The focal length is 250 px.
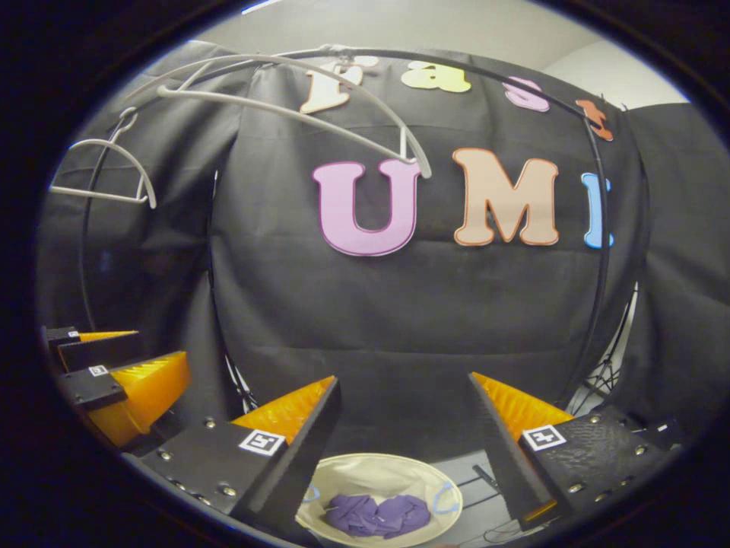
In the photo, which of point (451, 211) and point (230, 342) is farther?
point (230, 342)

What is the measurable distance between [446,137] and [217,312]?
34.58 inches

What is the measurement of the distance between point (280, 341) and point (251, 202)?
0.446m

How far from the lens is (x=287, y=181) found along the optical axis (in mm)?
627

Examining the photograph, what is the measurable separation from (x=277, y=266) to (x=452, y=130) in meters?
0.643

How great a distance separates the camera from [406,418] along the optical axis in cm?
66.8

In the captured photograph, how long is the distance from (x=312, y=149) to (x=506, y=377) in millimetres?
992

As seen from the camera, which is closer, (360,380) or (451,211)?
(451,211)

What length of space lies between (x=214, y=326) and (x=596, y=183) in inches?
52.50

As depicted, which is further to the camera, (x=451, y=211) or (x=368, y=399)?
(x=368, y=399)

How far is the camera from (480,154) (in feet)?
1.723

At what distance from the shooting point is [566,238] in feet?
1.741

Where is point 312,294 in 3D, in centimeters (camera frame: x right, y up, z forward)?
(-13.7, -6.1, 62.5)

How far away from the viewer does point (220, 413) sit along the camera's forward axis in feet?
1.712

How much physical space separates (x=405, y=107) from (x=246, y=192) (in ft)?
1.769

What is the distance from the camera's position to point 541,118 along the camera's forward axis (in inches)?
19.15

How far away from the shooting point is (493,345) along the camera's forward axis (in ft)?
1.959

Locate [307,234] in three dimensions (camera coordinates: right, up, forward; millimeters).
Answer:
(-154, 119, 626)

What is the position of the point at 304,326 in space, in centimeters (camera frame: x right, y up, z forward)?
(-16.6, -15.6, 62.7)

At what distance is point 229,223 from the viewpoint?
0.606 meters

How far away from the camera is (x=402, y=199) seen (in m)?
0.598
